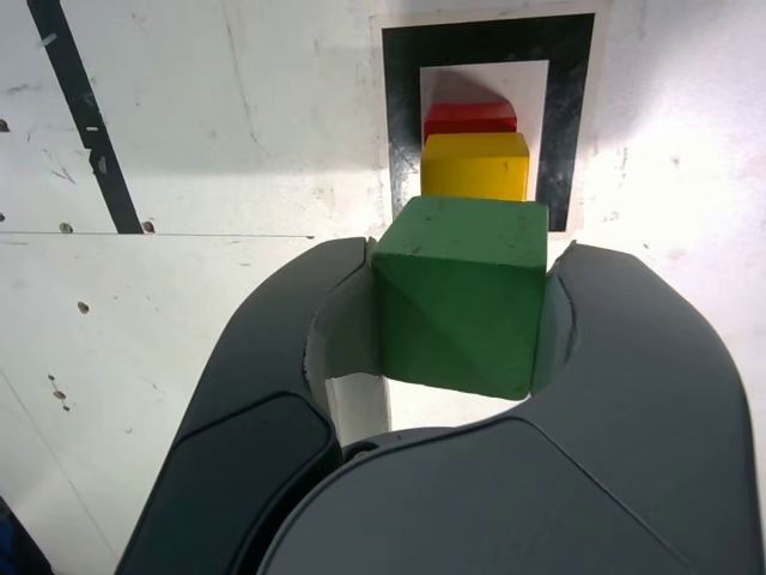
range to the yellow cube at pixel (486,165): 7 inches
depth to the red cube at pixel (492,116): 8 inches
